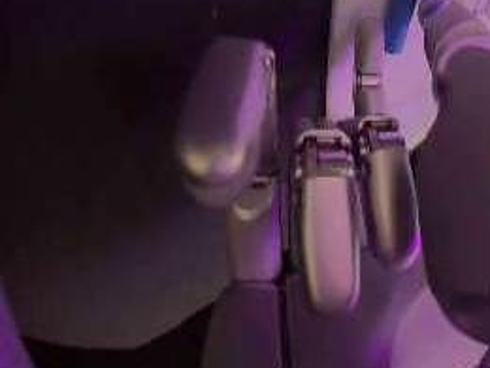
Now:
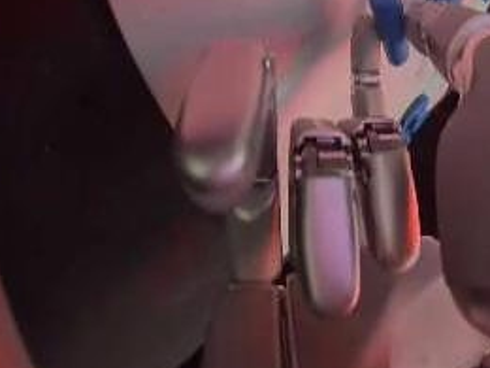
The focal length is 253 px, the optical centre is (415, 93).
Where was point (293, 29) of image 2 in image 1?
out of view
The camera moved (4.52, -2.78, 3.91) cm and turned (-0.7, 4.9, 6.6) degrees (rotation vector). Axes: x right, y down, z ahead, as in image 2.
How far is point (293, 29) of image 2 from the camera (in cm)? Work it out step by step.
Same point in image 1: out of view, so can't triangulate
Estimated depth ≈ 10.9 cm
